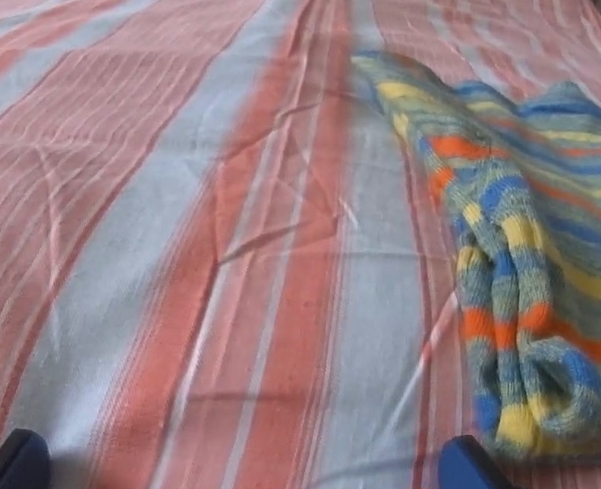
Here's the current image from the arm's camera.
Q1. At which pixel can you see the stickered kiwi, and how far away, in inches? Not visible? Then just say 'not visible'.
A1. not visible

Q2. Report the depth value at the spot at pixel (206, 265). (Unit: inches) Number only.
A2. 5.2

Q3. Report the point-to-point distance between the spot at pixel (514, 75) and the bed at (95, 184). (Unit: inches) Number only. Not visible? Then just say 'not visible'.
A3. 16.2

